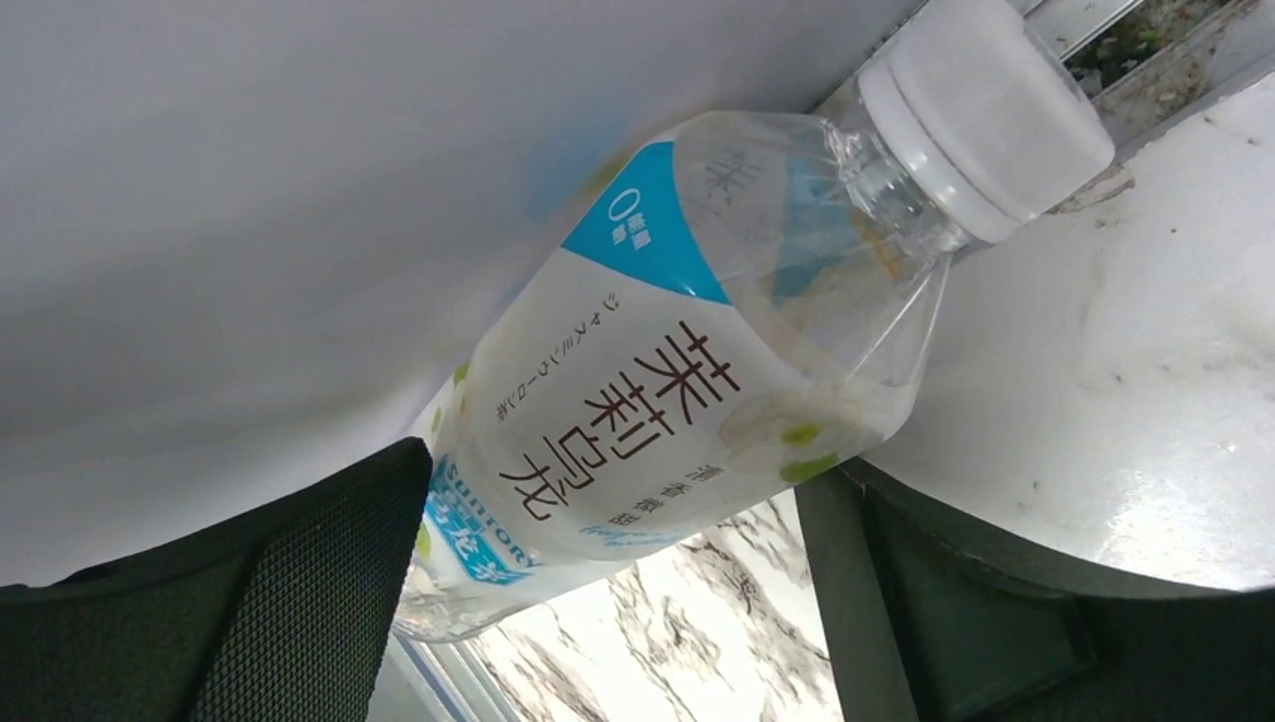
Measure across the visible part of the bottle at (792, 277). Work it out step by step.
True size ≈ 12.9 cm
Opposite edges: (433, 453), (1100, 128)
Size in pixels = √((1100 - 433)² + (453 - 128)²) = 742 px
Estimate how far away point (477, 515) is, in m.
0.14
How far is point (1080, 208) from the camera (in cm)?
10.4
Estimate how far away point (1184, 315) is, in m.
0.10
